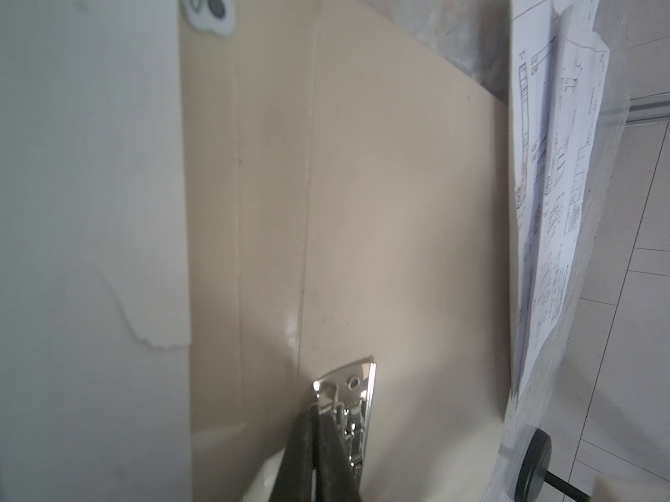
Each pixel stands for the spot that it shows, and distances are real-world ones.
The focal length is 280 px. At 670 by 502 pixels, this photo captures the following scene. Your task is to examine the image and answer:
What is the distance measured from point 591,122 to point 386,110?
308mm

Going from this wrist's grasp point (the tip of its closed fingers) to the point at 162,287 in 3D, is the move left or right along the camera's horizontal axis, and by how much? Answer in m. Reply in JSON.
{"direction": "left", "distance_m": 0.029}

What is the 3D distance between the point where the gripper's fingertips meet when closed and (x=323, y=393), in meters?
0.011

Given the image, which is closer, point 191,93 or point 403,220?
point 191,93

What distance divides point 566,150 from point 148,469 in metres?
0.315

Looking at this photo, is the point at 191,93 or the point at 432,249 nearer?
the point at 191,93

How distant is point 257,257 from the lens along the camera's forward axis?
7.4 centimetres

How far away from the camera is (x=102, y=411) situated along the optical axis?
0.054 m

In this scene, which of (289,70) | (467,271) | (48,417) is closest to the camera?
(48,417)

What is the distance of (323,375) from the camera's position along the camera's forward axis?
95 mm

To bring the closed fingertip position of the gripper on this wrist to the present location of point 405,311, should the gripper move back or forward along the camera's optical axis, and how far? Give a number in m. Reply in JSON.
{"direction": "forward", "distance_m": 0.032}

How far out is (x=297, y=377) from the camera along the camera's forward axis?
0.089 meters

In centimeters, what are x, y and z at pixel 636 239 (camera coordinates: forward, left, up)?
(53.9, -52.1, 1.7)

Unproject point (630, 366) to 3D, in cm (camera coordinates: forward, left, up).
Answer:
(52.1, -50.5, -18.6)

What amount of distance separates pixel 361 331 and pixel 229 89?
0.082m

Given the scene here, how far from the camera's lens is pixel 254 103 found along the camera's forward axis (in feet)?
0.219

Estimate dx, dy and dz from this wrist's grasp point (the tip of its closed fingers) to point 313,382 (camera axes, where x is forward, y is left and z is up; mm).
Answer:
(2, -2, 13)

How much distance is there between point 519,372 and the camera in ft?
0.827

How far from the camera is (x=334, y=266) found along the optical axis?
0.090 metres

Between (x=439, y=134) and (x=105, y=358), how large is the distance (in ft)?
0.424

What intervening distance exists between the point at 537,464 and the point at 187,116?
59.9 cm

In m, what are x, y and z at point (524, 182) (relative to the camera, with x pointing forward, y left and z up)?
(0.183, -0.114, 0.039)

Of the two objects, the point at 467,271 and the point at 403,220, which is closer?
the point at 403,220

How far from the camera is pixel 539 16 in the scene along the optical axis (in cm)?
16.5

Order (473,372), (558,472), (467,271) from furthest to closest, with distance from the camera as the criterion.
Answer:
(558,472)
(473,372)
(467,271)

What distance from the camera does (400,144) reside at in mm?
105
